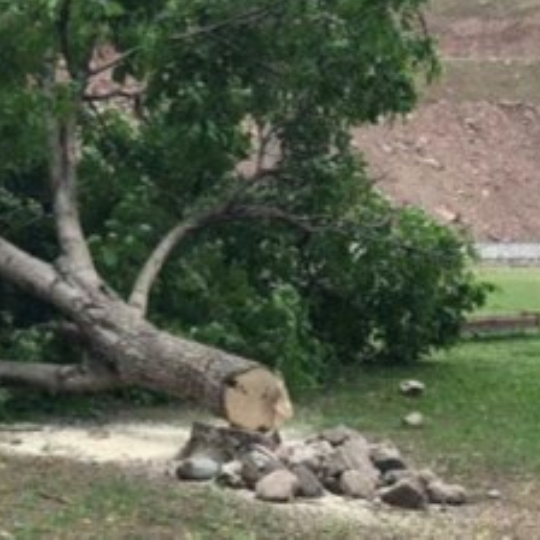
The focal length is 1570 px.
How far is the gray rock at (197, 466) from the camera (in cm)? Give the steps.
Opposite edges: (175, 467), (221, 468)
Real size ≈ 20.0 cm
Apparent size = √((221 - 175)² + (468 - 467)²) = 46 px
Depth = focal length · real size / apparent size = 1570 · 20.0 / 46 = 682.6 cm
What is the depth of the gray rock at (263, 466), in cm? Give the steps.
Opposite edges: (241, 475), (277, 452)
Real size ≈ 18.5 cm
Apparent size = √((277 - 241)² + (475 - 452)²) = 43 px
Depth = focal length · real size / apparent size = 1570 · 18.5 / 43 = 675.5 cm
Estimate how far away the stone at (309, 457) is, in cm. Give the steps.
Opposite edges: (278, 449), (329, 458)
Real size ≈ 22.5 cm
Apparent size = √((329 - 278)² + (458 - 449)²) = 52 px
Depth = focal length · real size / apparent size = 1570 · 22.5 / 52 = 679.3 cm
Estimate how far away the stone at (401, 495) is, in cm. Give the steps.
Opposite edges: (379, 494), (429, 501)
Real size ≈ 20.6 cm
Apparent size = √((429 - 379)² + (501 - 494)²) = 50 px
Depth = focal length · real size / apparent size = 1570 · 20.6 / 50 = 646.8 cm
